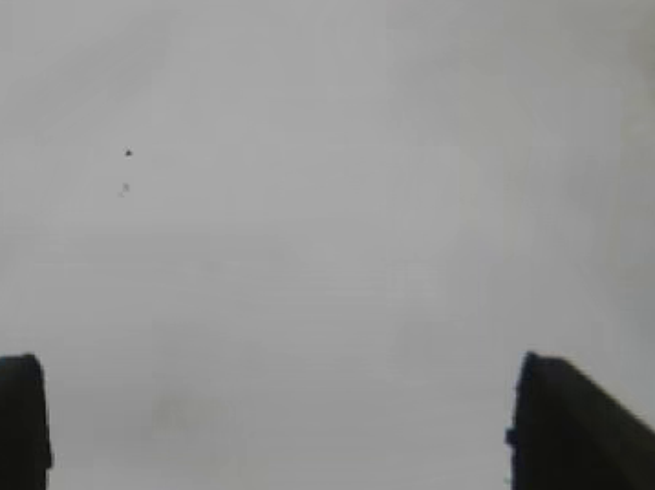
Point [458, 437] is at a depth of 357mm.
The z-distance from the camera to point [535, 447] is 117mm.
Of point [26, 448] and point [214, 132], the camera is farther from point [214, 132].
Point [191, 203] appears at a camera distance of 417mm.
